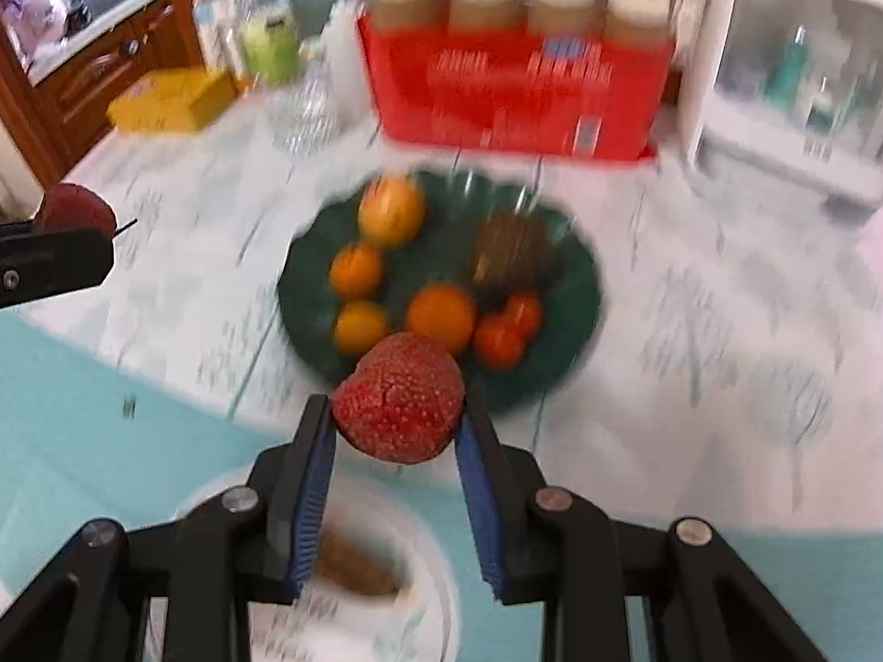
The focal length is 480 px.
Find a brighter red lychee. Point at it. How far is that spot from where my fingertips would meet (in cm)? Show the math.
Where the fingertips would meet: at (398, 414), depth: about 12.9 cm
Brighter red lychee: at (398, 407), depth: about 10.5 cm
Forward = object depth - fingertip depth = 10.5 - 12.9 = -2.4 cm
Right of the fingertips: about 0.0 cm
Down from the fingertips: about -0.9 cm
Total distance = sqrt(forward^2 + right^2 + down^2) = sqrt((-2.4)^2 + 0.0^2 + (-0.9)^2) = 2.6 cm
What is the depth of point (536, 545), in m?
0.07
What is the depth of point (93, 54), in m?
1.19
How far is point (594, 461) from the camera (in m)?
0.27
